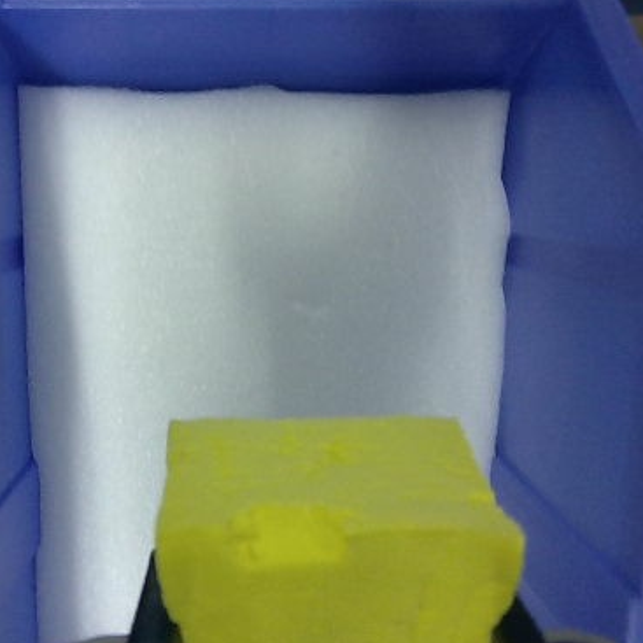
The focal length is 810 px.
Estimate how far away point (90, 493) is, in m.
0.315
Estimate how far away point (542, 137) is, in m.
0.269
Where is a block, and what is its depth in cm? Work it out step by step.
Pixel: (339, 552)
Edges: (158, 568), (522, 568)
Size in the image = 522 - 158 = 364 px
Actual size ≈ 5.8 cm
Distance = focal length * actual size / size in the image = 810 * 5.8 / 364 = 12.9 cm
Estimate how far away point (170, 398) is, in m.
0.309
